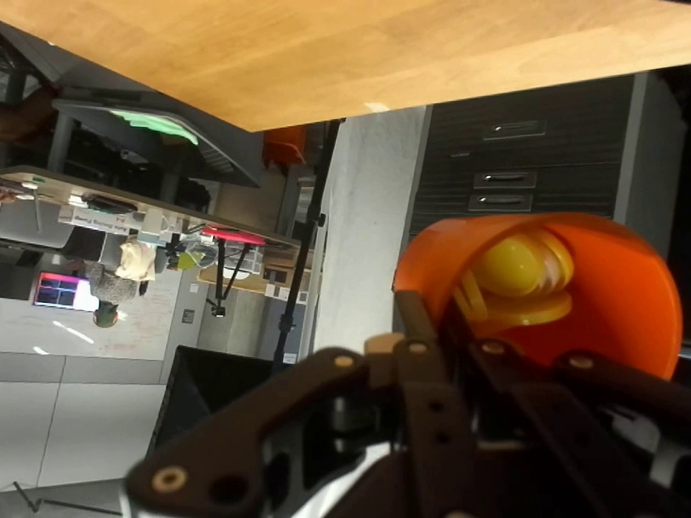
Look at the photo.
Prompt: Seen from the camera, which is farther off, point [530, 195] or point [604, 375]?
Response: Point [530, 195]

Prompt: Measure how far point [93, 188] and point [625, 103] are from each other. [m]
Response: ~1.80 meters

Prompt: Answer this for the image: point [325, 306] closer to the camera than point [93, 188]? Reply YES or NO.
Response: YES

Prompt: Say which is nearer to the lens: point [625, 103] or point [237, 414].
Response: Point [237, 414]

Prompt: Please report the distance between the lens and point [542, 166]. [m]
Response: ~1.51 meters

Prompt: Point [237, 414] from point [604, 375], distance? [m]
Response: ~0.08 meters

